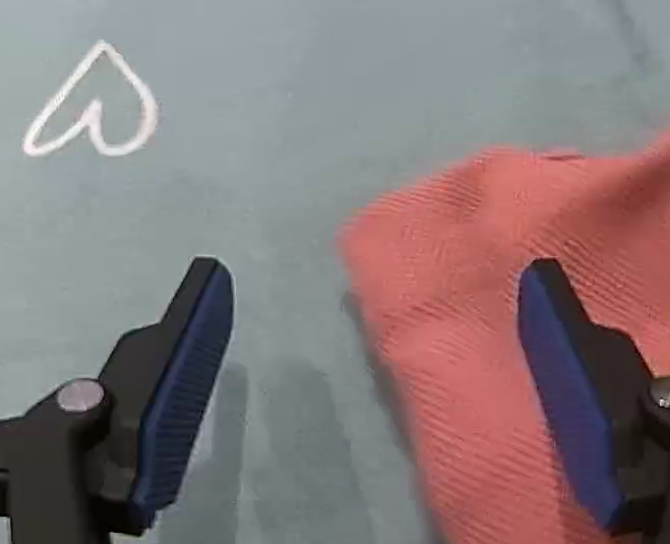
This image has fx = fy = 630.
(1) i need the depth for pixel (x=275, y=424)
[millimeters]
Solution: Approximately 129 mm.
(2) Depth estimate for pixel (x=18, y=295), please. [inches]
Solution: Approximately 5.6 in.
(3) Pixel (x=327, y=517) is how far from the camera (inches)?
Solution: Approximately 4.7 in.
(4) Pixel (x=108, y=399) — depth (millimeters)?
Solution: Approximately 82 mm.
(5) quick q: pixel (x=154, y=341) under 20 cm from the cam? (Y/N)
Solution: Y.
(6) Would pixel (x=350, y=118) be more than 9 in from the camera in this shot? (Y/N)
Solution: N.
